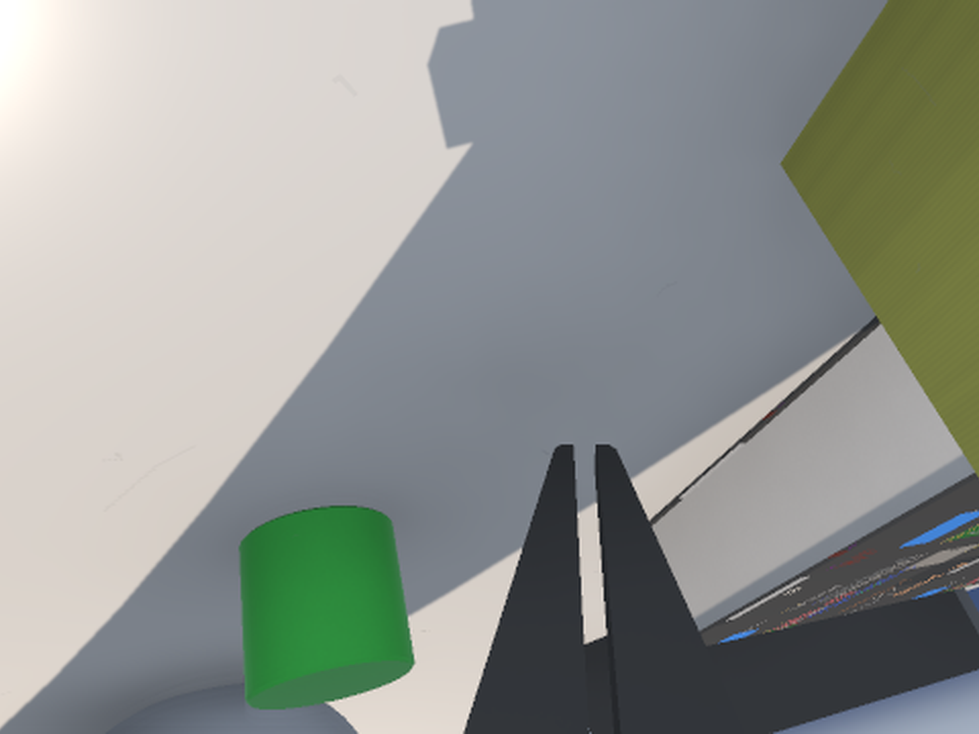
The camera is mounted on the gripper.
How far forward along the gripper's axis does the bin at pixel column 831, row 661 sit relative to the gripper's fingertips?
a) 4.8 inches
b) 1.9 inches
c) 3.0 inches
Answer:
b) 1.9 inches
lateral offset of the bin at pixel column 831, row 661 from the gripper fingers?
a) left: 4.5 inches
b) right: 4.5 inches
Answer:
b) right: 4.5 inches
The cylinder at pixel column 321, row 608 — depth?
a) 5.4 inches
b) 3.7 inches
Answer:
a) 5.4 inches
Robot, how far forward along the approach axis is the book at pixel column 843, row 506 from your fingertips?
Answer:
0.2 inches
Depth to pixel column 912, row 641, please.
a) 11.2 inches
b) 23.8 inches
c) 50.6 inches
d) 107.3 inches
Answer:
a) 11.2 inches
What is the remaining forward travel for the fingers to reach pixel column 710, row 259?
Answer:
0.3 inches
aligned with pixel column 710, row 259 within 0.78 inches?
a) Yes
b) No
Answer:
b) No
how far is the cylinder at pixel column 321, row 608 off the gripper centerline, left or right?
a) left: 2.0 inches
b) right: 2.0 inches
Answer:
a) left: 2.0 inches
